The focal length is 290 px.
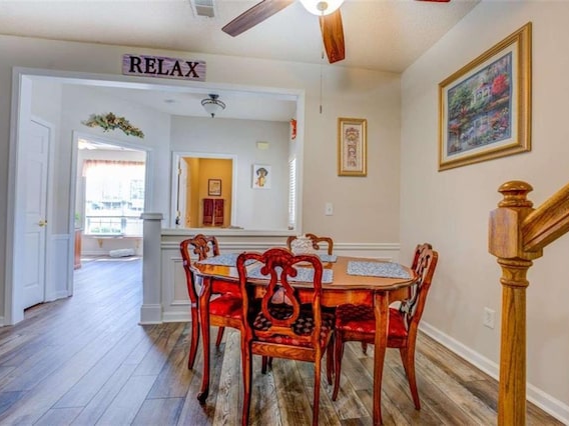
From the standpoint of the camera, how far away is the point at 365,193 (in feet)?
10.2

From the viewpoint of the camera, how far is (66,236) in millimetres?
3691

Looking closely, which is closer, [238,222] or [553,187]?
[553,187]

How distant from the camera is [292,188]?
193 inches

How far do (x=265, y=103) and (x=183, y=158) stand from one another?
1.89 metres

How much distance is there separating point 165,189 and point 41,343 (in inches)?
113

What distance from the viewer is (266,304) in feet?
4.79

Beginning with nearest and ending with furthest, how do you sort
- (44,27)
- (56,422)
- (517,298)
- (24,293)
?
(517,298) → (56,422) → (44,27) → (24,293)

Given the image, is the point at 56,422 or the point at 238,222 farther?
the point at 238,222

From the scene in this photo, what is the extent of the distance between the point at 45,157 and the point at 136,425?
3260mm

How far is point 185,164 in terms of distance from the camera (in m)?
5.34

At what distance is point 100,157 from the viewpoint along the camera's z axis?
741 cm

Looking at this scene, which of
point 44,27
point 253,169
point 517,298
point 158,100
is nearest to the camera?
point 517,298

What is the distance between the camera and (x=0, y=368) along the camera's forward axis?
77.5 inches

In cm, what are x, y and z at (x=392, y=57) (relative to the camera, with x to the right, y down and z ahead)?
(104, -150, 283)

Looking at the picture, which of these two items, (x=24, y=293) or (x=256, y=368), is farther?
(x=24, y=293)

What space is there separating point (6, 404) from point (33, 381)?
22cm

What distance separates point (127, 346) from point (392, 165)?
2955 millimetres

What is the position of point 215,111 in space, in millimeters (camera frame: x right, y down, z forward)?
(-985, -1463, 4253)

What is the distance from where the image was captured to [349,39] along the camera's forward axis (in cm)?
255

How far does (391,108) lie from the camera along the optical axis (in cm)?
313

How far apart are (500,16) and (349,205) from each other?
184 centimetres

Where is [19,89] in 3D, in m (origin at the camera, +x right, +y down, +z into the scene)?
(-2.39, -1.12, 2.69)
